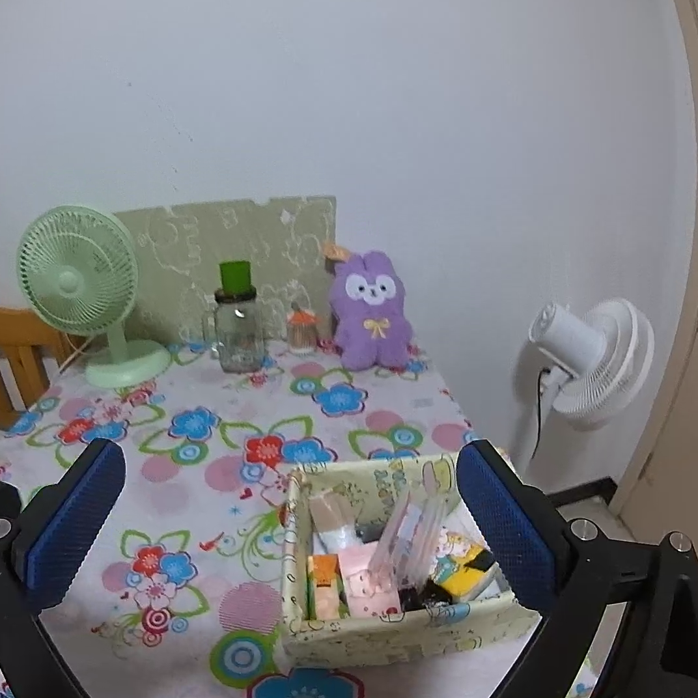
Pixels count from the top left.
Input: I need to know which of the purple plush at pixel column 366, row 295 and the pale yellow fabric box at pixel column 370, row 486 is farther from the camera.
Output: The purple plush is farther.
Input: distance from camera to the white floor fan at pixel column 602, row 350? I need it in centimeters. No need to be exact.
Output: Estimated at 61 centimeters.
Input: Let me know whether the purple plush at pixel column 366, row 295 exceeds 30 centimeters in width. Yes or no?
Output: No.
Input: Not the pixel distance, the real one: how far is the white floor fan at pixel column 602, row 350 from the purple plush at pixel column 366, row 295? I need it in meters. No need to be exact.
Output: ~0.50 meters
